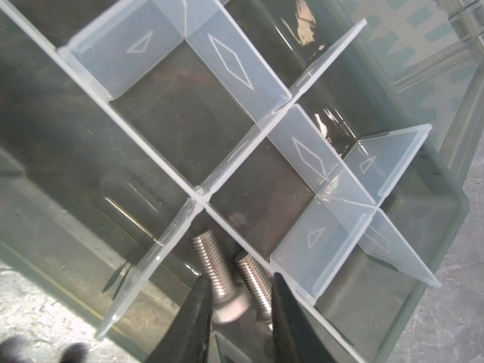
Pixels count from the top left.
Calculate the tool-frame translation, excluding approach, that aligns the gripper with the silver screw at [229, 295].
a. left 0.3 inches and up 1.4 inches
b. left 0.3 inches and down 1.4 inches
b
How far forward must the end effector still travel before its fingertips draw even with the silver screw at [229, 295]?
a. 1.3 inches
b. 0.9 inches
b
